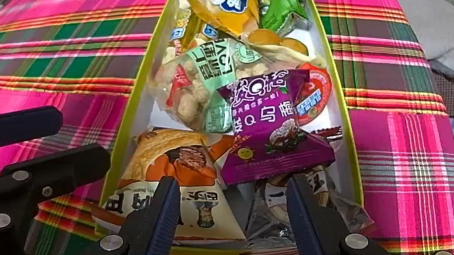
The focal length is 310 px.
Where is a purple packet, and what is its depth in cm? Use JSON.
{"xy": [270, 146], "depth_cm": 16.2}
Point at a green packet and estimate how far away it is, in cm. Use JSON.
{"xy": [286, 13], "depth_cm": 27.0}
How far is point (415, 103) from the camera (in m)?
0.225
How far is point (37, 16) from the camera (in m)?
0.445
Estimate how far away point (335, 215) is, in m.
0.090
